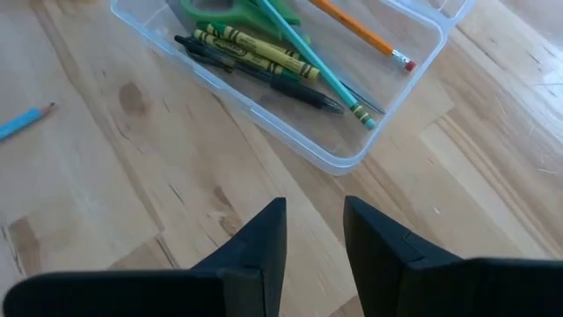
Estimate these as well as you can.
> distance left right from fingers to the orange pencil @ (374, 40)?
For the orange pencil @ (374, 40): 5.5 centimetres right.
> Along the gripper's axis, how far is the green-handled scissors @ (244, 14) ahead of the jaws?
15.3 centimetres from the fingertips.
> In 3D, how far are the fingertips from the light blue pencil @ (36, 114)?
Approximately 23.2 centimetres.
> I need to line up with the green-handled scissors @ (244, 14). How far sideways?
Around 4.3 centimetres left.
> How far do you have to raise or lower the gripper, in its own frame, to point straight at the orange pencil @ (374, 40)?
Move 6.6 centimetres up.
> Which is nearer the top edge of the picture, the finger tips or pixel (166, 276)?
The finger tips are nearer the top of the picture than pixel (166, 276).
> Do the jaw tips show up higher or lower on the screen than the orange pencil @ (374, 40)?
In the image, the jaw tips appear lower than the orange pencil @ (374, 40).
